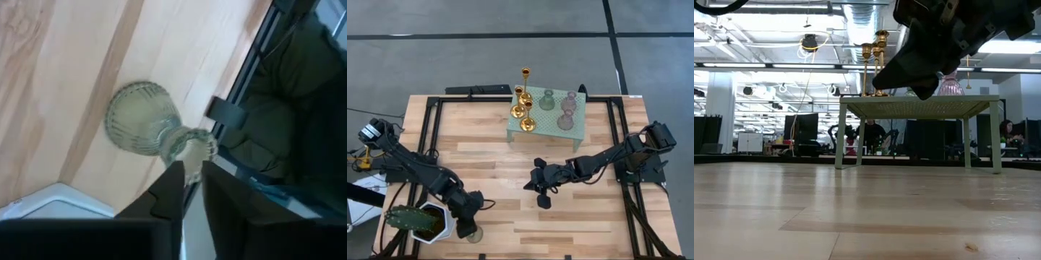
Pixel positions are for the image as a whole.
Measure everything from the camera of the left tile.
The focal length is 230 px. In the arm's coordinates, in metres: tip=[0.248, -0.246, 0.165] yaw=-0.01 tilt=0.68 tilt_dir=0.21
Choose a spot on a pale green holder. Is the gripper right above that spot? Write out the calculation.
Pale green holder: pixel (144, 129)
Spot straight below the gripper: (94, 129)
Error right in the picture ≈ 0.024 m
Error up in the picture ≈ 0.004 m
Picture right, in the arm's axes = (cos(yaw), sin(yaw)) = (cos(-0.01), sin(-0.01)) = (1.000, -0.010)
Picture up, in the arm's axes = (-sin(yaw), cos(yaw)) = (0.010, 1.000)
Move = error right × picture right + error up × picture up = 0.024 × (1.000, -0.010) + 0.004 × (0.010, 1.000) = (0.024, 0.004) m
Target = tip + move = (0.248, -0.246) + (0.024, 0.004) = (0.272, -0.242) m
Length of the move = √(0.024² + 0.004²) = 0.024 m
Lined up (within 0.02 m)? 0.024 ≥ 0.02, so no
